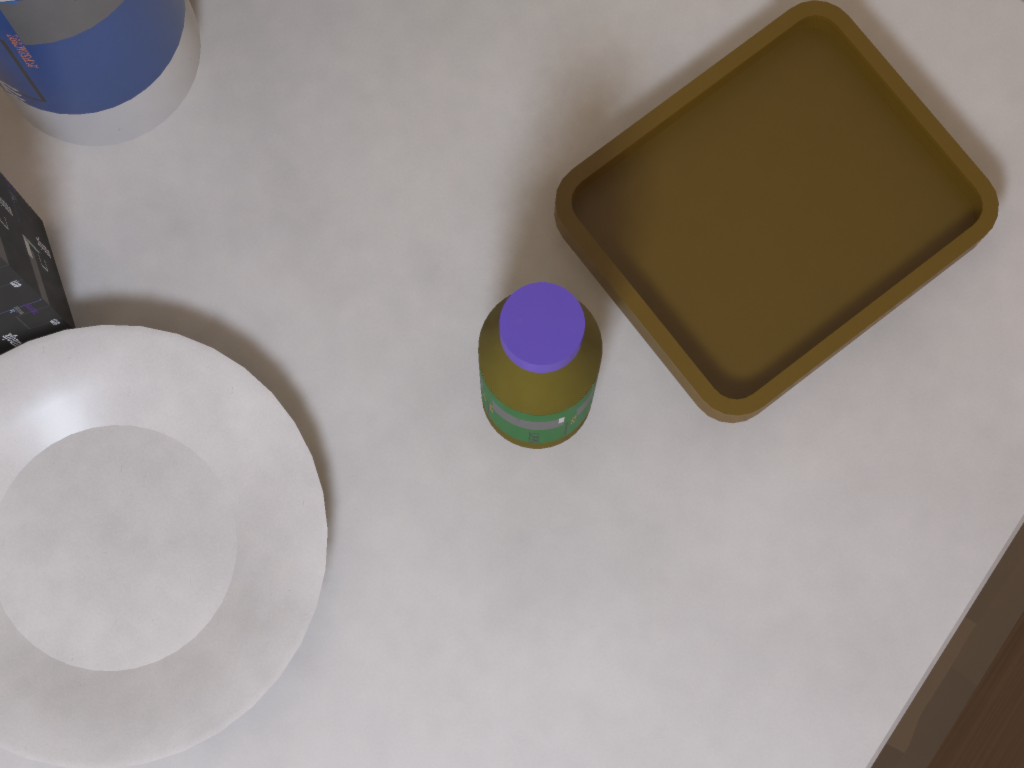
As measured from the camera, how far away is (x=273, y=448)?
0.76 m

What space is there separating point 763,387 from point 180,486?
0.796 ft

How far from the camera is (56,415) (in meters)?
0.77

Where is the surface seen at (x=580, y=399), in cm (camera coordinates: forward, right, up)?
(69.8, 2.6, -0.6)

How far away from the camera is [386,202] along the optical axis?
795 mm

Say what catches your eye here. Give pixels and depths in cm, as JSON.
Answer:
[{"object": "bottle", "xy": [539, 365], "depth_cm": 65.0}, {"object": "tray", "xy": [774, 210], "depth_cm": 79.1}]

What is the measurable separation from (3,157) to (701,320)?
1.005ft

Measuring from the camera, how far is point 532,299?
0.65 metres

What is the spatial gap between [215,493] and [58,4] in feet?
0.69

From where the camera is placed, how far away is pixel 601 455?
773 mm

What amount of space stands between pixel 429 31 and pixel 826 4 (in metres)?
0.17

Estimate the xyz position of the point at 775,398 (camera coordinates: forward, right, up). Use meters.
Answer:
(0.766, 0.108, -0.006)

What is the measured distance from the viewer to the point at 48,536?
0.76 metres

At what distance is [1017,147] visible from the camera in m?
0.80

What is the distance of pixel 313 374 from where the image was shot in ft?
2.56
